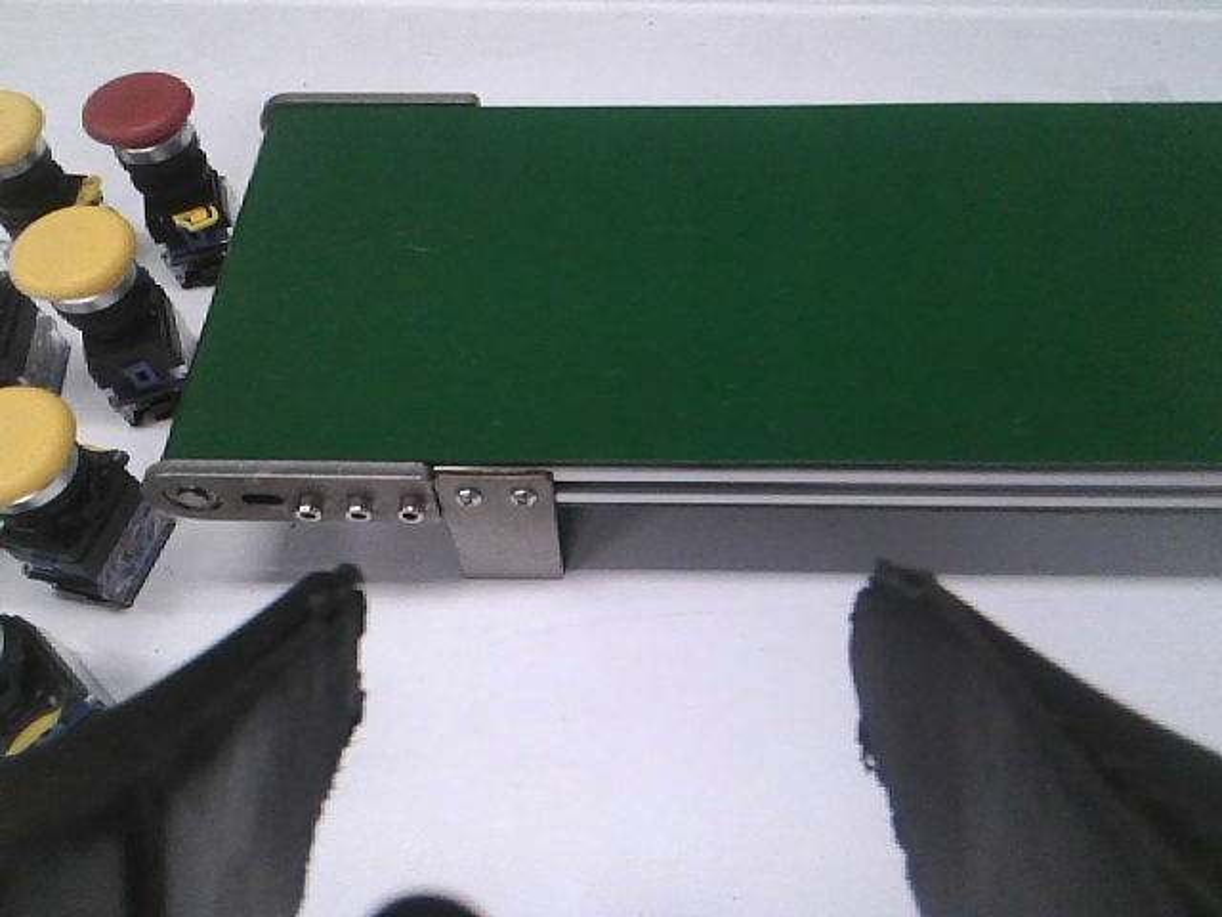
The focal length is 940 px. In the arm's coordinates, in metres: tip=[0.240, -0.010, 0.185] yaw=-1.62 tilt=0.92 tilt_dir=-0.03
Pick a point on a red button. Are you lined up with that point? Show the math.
Red button: pixel (138, 109)
Where the gripper would land if lowered vertically: (595, 878)
Gap right in the image ≈ -0.169 m
Gap up in the image ≈ 0.235 m
Image right, in the arm's axes = (cos(yaw), sin(yaw)) = (cos(-1.62), sin(-1.62)) = (-0.049, -0.999)
Image up, in the arm's axes = (-sin(yaw), cos(yaw)) = (0.999, -0.049)
Move = gap right * image right + gap up * image up = -0.169 * (-0.049, -0.999) + 0.235 * (0.999, -0.049) = (0.243, 0.157) m
New position = tip + move = (0.240, -0.010) + (0.243, 0.157) = (0.483, 0.147) m
Distance to move = sqrt(0.243^2 + 0.157^2) = 0.289 m
Lined up (within 0.02 m)? 0.289 >= 0.02, so no
